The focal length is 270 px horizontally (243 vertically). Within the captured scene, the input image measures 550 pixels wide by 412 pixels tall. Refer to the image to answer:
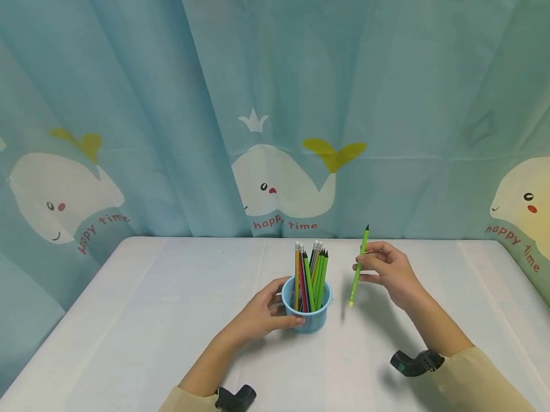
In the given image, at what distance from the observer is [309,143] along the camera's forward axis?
0.50 m

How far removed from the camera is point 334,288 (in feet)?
1.91

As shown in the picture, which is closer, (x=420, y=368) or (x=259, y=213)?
(x=420, y=368)

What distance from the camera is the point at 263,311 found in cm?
45.6

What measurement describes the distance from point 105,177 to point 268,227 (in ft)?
1.24

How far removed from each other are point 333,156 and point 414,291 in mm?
294

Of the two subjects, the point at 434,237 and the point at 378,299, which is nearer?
the point at 378,299

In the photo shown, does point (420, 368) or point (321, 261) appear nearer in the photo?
point (420, 368)

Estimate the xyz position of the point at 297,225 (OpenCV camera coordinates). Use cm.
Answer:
(5.6, 5.3, 67.1)

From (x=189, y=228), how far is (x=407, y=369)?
57.4cm

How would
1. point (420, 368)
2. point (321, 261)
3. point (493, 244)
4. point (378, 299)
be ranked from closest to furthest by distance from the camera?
1. point (420, 368)
2. point (321, 261)
3. point (378, 299)
4. point (493, 244)

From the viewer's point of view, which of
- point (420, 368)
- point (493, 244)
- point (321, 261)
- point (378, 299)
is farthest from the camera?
point (493, 244)

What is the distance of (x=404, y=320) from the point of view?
0.51 metres

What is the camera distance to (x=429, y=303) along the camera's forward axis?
0.38 meters

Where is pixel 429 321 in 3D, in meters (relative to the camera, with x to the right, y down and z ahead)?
(0.228, 0.190, 0.374)

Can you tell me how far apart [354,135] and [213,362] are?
452mm

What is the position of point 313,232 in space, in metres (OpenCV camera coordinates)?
(0.098, 0.075, 0.687)

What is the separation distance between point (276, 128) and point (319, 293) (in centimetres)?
34.9

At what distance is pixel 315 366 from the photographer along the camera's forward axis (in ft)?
1.50

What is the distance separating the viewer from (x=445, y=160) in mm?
472

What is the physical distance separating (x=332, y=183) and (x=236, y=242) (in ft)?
1.01

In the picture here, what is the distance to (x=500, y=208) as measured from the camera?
56.2 cm

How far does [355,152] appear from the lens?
48.6 cm
